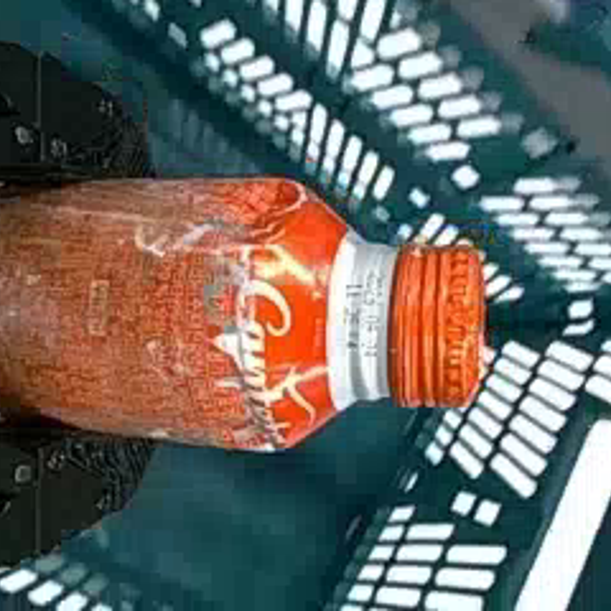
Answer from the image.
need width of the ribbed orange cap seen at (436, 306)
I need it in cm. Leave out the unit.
2.2
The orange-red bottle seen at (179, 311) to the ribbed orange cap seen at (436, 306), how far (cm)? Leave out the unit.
6.0
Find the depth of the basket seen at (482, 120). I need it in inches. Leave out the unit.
10.1
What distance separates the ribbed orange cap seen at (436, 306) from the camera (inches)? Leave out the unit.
5.1
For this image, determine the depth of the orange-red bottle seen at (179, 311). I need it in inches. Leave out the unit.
5.1
